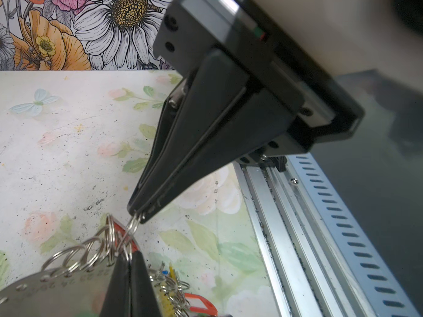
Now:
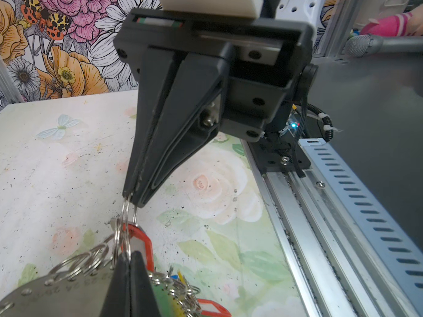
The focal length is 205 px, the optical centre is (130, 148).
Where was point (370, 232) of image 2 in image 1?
[333, 228]
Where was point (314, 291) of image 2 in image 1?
[283, 281]
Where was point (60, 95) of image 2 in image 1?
[38, 68]
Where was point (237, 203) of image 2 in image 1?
[218, 195]
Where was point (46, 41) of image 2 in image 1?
[23, 3]
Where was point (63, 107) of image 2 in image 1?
[41, 80]
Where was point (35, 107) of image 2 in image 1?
[7, 78]
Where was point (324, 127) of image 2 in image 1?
hidden
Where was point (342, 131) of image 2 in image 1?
hidden
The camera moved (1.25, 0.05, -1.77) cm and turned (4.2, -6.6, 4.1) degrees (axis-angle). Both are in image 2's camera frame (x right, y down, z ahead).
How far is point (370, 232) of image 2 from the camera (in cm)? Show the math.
Match in image 1: (333, 228)
Lens distortion: small, but non-square pixels can throw off triangulation
Estimated depth ≈ 23.7 cm
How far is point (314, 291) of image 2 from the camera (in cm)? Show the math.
Match in image 1: (283, 281)
Lens distortion: small, but non-square pixels can throw off triangulation
Estimated depth ≈ 21.4 cm
